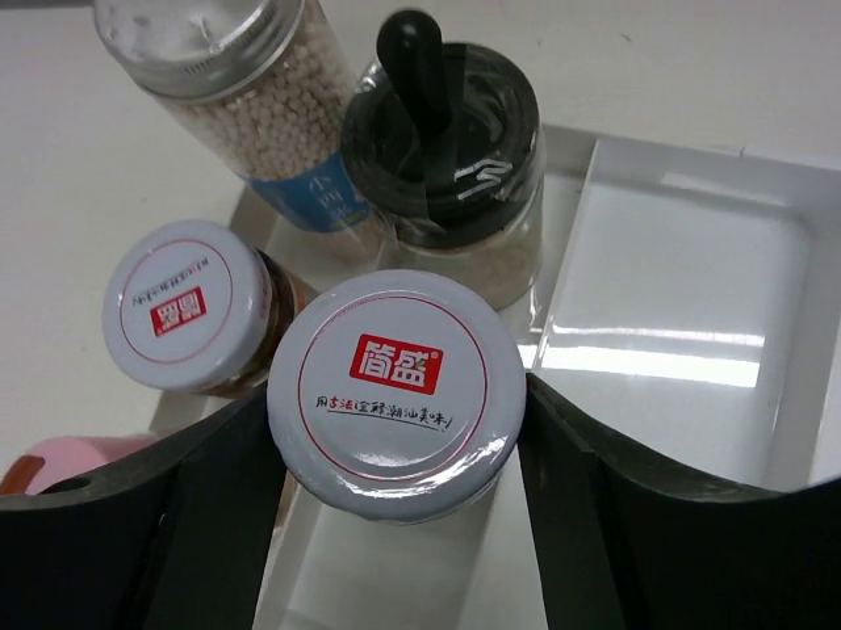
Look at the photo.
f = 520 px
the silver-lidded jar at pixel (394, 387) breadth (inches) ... 2.3
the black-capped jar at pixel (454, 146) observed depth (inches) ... 6.0
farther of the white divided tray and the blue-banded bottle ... white divided tray
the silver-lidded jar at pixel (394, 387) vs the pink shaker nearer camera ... silver-lidded jar
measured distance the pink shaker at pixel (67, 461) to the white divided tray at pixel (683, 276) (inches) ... 9.9
